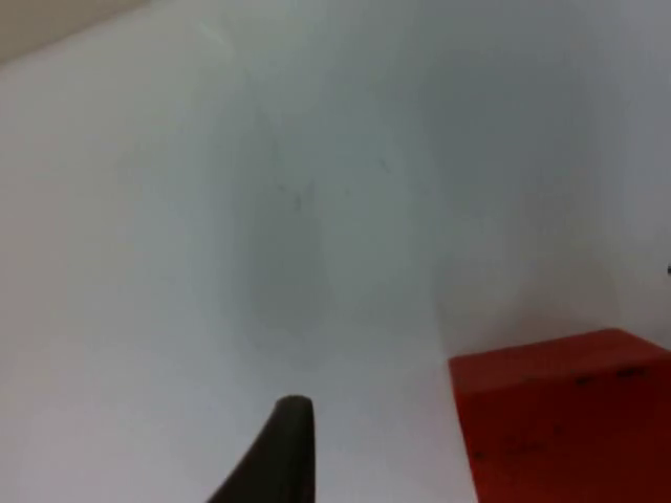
Prompt: Pick the farther one: the spot at pixel <73, 488> or the block located at <566, 414>.
Response: The spot at pixel <73, 488>

Prompt: How far away from the viewer does the spot at pixel <644, 411> sit, in inches?
Response: Approximately 5.5 inches

Prompt: Which is closer: the spot at pixel <160, 154>, the spot at pixel <527, 463>?
Response: The spot at pixel <527, 463>

Prompt: Give me the direct distance from the spot at pixel <160, 154> to the spot at pixel <644, 411>. Measure in inches.
Response: Approximately 6.3 inches

Prompt: Work out how far the spot at pixel <206, 231> is from the camera's viewpoint. Measure in inches.
Response: Approximately 8.2 inches

Prompt: Where along the depth axis is the spot at pixel <407, 45>, counting from the camera, in inches?
Response: Approximately 7.9 inches

Prompt: What depth does the camera see the spot at pixel <580, 337> at, in inches?
Response: Approximately 7.4 inches

